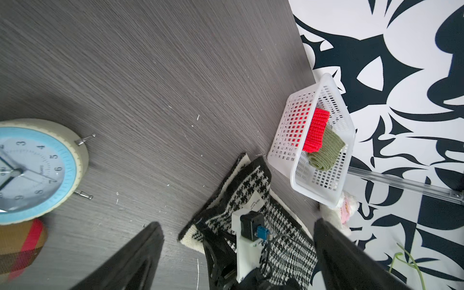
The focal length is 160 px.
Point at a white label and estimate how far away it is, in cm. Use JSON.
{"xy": [255, 203], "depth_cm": 38.1}
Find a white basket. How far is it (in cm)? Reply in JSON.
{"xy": [319, 184], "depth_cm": 57.8}
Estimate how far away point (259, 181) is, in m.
0.39
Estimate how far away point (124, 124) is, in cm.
22.3
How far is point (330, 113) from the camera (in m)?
0.49
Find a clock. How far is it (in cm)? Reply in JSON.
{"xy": [44, 154], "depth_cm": 14.9}
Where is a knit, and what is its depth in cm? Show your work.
Pixel: (313, 142)
Edge pixels: (310, 152), (323, 110)
Span in the image = √((323 − 310)² + (152 − 110)²) = 44 px
True span ≈ 11.0 cm
Distance = focal length × true span ÷ span in the image = 160 × 11.0 ÷ 44 = 40.0 cm
